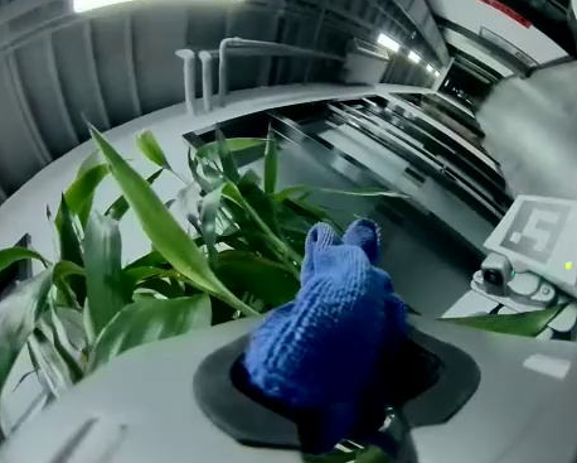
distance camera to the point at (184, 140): 1119 millimetres.
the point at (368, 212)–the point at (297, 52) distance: 1865 millimetres.
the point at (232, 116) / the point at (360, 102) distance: 1890 millimetres.
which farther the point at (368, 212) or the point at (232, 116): The point at (232, 116).
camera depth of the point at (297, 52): 1528 millimetres.
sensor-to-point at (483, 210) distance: 1188 millimetres.
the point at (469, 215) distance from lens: 1158 millimetres.
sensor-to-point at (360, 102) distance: 2201 millimetres.
